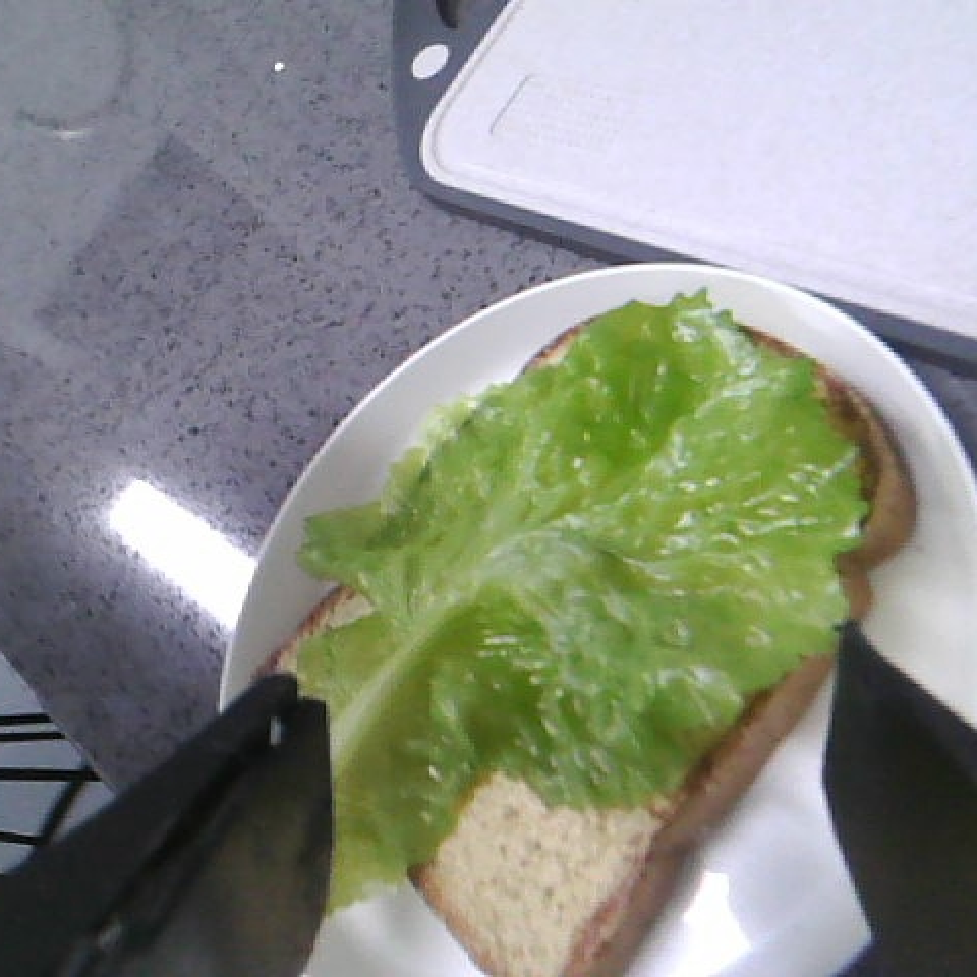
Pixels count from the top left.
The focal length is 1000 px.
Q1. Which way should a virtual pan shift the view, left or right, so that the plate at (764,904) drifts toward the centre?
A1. Right.

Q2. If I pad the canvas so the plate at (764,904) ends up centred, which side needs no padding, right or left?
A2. Left.

